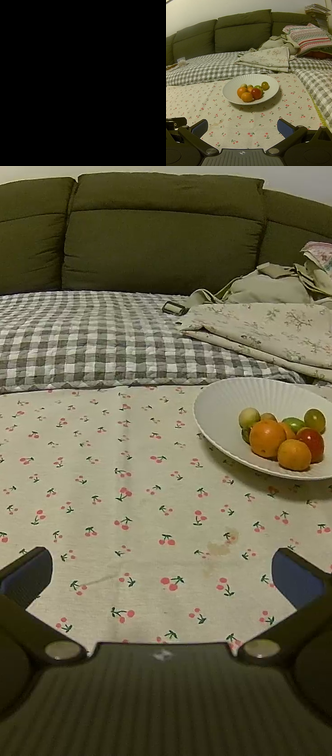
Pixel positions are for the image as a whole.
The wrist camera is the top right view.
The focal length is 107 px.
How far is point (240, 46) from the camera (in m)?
0.94
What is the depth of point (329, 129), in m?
0.21
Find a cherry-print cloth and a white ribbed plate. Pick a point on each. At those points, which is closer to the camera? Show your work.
Cherry-print cloth: at (228, 109), depth ≈ 36.4 cm
White ribbed plate: at (272, 82), depth ≈ 40.8 cm
Compare the depths: 36.4 < 40.8
Answer: cherry-print cloth
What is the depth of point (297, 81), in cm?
40.0
